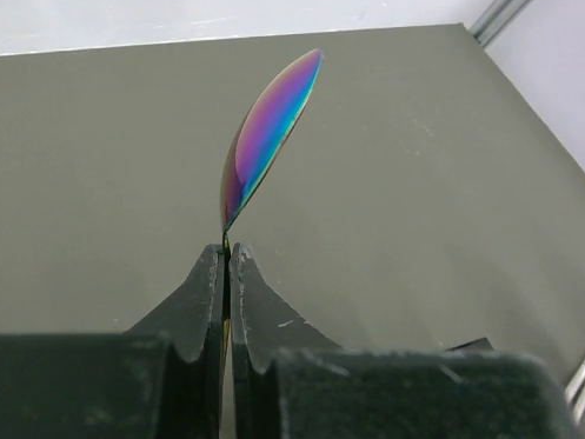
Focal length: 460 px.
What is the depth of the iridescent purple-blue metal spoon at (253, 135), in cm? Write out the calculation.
True size: about 1.2 cm
Endpoints: (240, 127), (279, 150)
Size in the image = sqrt((279 - 240)^2 + (150 - 127)^2) = 45 px
Distance = focal length * true size / size in the image = 460 * 1.2 / 45 = 12.3 cm
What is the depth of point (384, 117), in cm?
52.7
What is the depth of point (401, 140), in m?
0.515
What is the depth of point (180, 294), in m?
0.101
